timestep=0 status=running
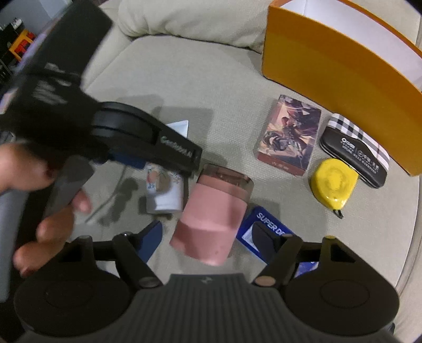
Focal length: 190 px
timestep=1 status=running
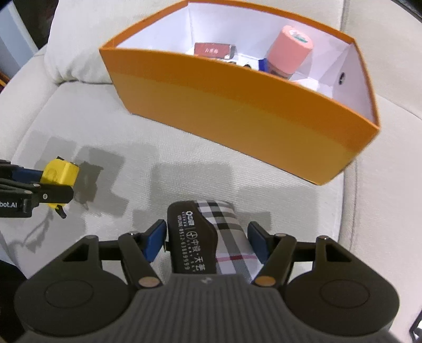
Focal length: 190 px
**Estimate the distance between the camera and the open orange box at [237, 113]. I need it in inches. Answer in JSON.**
{"value_in": 6.7}

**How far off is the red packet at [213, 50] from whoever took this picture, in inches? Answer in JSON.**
{"value_in": 9.7}

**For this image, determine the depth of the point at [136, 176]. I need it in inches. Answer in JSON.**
{"value_in": 8.9}

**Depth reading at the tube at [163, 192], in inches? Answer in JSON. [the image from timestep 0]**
{"value_in": 8.0}

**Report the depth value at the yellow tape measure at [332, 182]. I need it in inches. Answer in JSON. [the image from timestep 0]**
{"value_in": 7.0}

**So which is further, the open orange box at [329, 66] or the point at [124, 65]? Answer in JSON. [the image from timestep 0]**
{"value": "point at [124, 65]"}

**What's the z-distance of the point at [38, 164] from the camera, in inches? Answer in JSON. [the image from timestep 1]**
{"value_in": 10.2}

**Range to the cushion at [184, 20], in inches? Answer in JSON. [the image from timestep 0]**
{"value_in": 11.1}

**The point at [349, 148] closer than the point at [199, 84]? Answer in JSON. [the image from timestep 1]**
{"value": true}

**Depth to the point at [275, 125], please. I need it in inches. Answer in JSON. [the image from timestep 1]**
{"value_in": 6.3}

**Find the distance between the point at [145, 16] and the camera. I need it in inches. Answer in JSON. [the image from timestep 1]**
{"value_in": 8.4}

